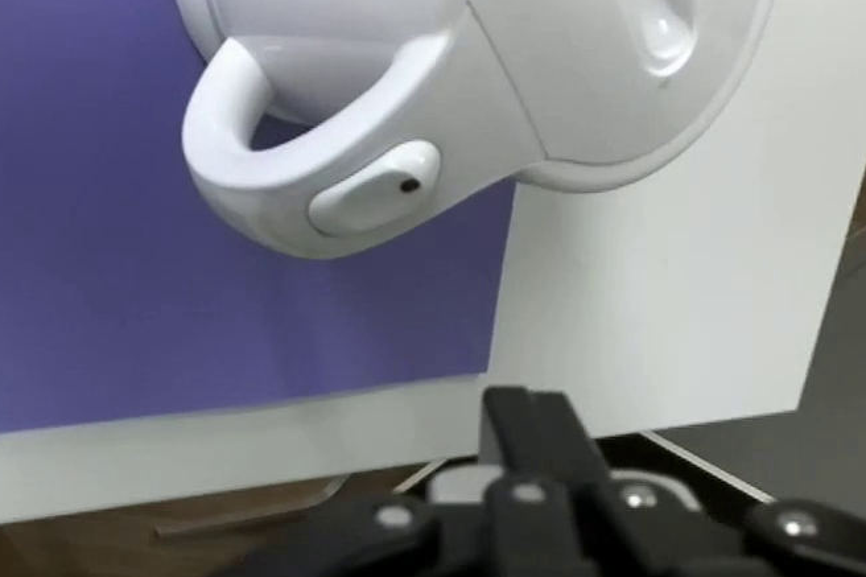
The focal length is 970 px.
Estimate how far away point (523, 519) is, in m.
0.12
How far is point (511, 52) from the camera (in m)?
0.24
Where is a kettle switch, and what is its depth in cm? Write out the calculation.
Position in the image: (372, 193)
Edge pixels: (314, 228), (439, 160)
Size in pixels = √((439 − 314)² + (228 − 160)²) = 142 px
Actual size ≈ 3.8 cm
Distance from the camera = focal length × actual size ÷ size in pixels = 970 × 3.8 ÷ 142 = 26.0 cm
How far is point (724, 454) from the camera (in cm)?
145.6
